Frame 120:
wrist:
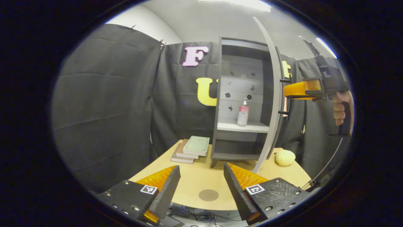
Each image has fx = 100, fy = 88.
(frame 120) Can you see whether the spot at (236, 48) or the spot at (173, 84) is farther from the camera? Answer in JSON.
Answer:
{"answer": "spot at (173, 84)"}
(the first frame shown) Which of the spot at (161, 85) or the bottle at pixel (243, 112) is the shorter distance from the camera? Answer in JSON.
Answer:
{"answer": "bottle at pixel (243, 112)"}
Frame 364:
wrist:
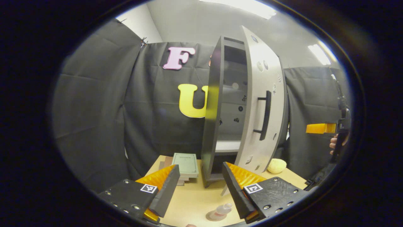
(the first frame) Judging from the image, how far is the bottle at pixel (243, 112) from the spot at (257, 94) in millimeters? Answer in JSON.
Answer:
{"answer_mm": 297}
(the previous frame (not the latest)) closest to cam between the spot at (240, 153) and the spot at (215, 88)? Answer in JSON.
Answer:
{"answer": "spot at (240, 153)"}
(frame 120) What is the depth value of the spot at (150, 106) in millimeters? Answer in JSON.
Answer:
{"answer_mm": 1032}
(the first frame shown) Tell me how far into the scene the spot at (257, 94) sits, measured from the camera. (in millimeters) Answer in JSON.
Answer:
{"answer_mm": 717}
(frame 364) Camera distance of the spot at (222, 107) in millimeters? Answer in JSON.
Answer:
{"answer_mm": 701}
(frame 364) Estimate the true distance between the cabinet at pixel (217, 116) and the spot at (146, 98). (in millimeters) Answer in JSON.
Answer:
{"answer_mm": 695}
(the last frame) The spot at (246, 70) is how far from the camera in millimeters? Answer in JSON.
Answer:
{"answer_mm": 691}
